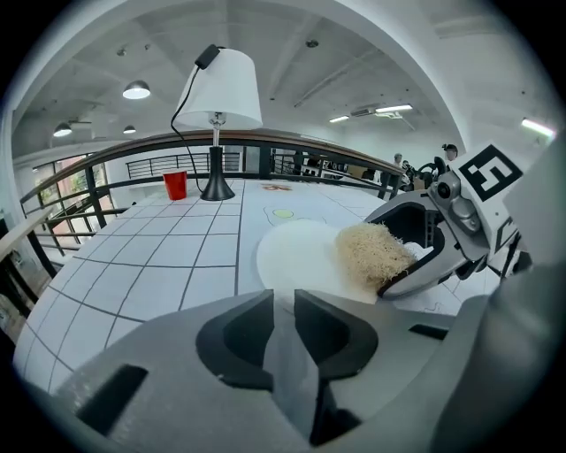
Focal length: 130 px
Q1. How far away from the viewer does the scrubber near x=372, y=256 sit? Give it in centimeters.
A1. Approximately 12.9 cm.

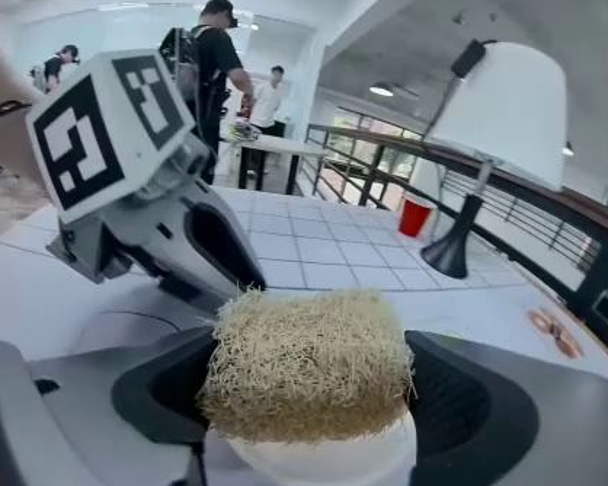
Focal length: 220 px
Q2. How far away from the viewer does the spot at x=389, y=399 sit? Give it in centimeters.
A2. Approximately 6.5 cm.

